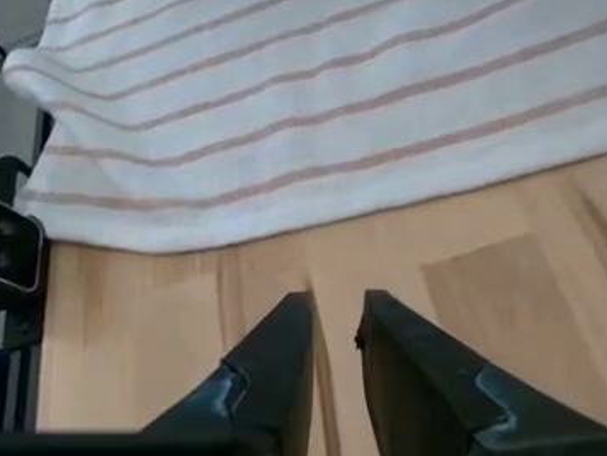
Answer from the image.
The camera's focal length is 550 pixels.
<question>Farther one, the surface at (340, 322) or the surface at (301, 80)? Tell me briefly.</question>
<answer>Farther: the surface at (301, 80)</answer>
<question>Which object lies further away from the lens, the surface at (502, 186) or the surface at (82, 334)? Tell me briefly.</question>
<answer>Probably the surface at (82, 334).</answer>
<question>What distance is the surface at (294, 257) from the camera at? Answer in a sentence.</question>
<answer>The surface at (294, 257) sits about 24.3 cm away.</answer>
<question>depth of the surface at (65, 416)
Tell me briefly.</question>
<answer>Close to 25.0 cm.</answer>
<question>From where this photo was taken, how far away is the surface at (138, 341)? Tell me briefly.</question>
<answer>Somewhere near 25.3 cm.</answer>
